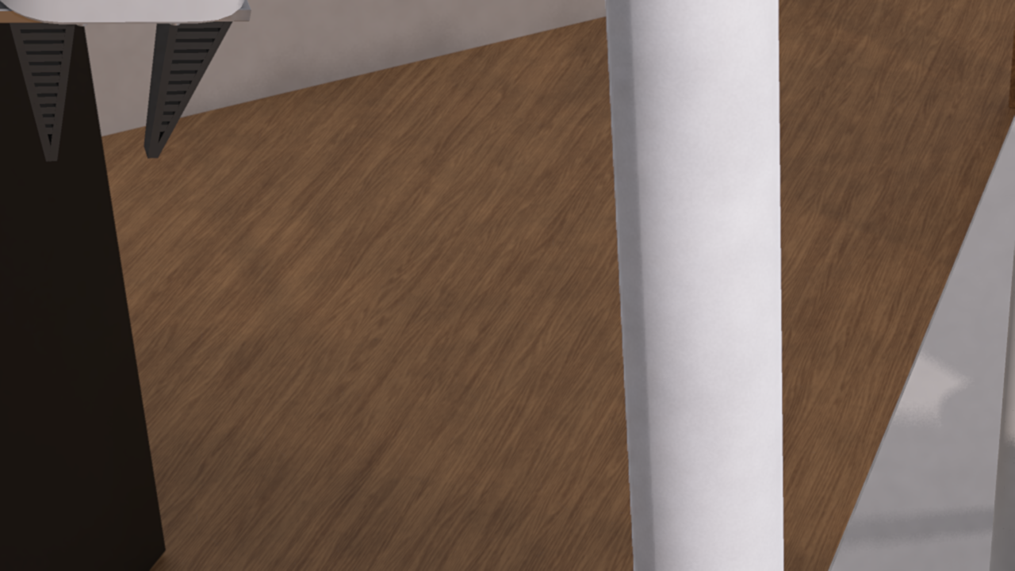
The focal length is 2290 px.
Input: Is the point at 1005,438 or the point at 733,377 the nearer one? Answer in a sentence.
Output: In the depth comparison of the point at 1005,438 and the point at 733,377, the closer one is the point at 733,377.
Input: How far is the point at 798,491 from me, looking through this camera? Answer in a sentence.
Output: Seen from the camera, the point at 798,491 lies at a depth of 2.81 m.
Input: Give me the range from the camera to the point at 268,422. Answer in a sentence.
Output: The distance from the camera to the point at 268,422 comes out to 2.99 m.
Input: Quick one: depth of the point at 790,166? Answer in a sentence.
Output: The distance from the camera to the point at 790,166 comes out to 3.52 m.
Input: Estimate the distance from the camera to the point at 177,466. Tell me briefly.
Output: The point at 177,466 sits 2.91 m from the camera.
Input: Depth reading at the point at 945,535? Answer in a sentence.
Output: The camera sees the point at 945,535 at a depth of 1.27 m.
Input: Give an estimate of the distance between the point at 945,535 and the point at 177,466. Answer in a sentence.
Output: The distance separating the point at 945,535 and the point at 177,466 is roughly 1.78 m.
